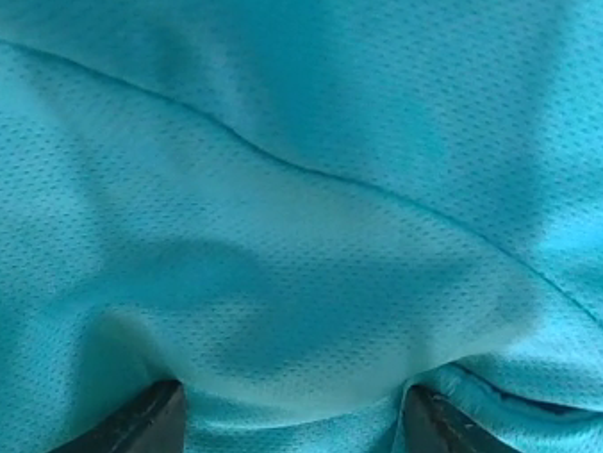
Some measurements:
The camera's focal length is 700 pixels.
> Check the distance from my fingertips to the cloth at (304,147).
2 in
